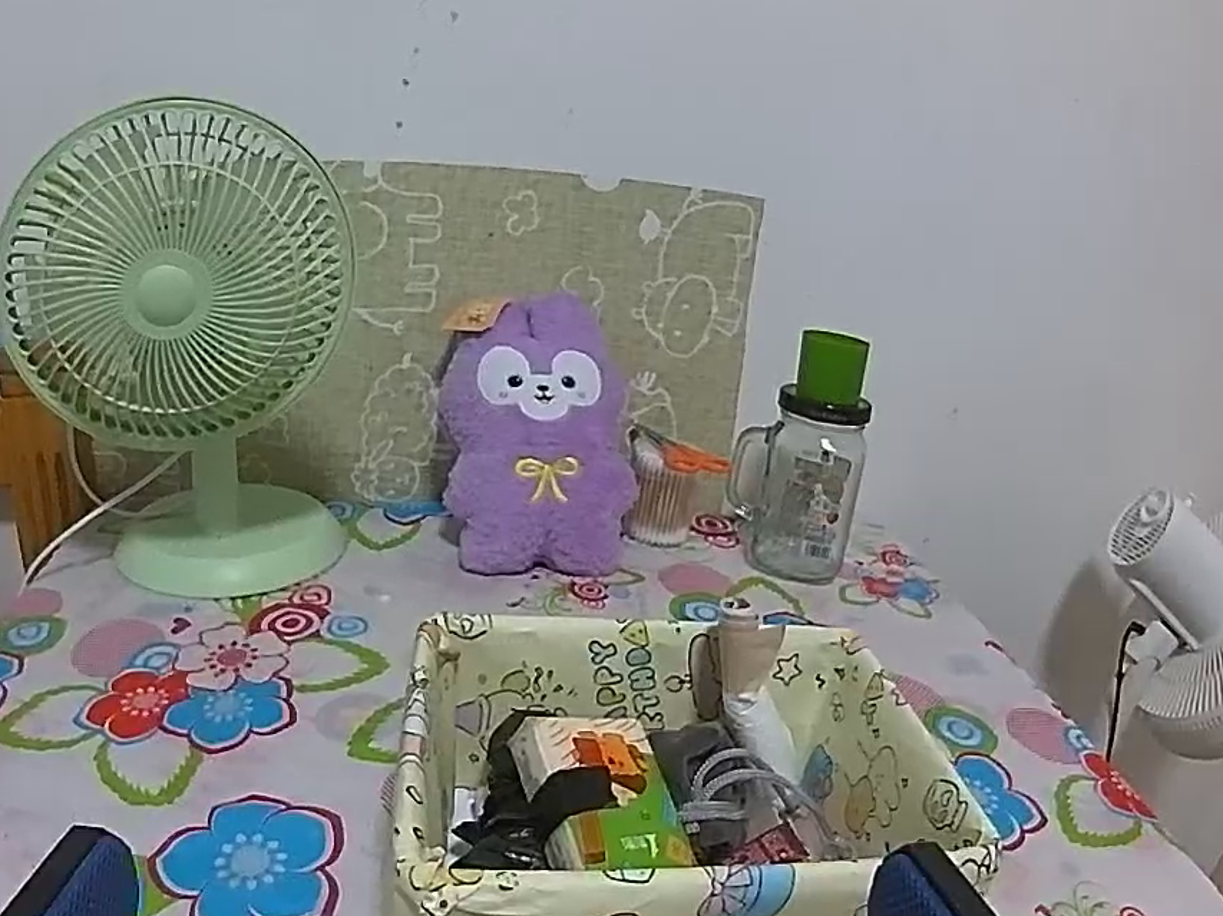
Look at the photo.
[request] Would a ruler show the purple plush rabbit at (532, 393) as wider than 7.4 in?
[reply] no
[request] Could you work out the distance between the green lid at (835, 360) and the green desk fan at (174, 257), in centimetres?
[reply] 45.3 cm
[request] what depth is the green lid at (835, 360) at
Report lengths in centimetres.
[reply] 59.7 cm
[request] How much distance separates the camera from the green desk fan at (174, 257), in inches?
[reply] 17.4 in
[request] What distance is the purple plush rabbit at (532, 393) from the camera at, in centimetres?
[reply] 63.3 cm
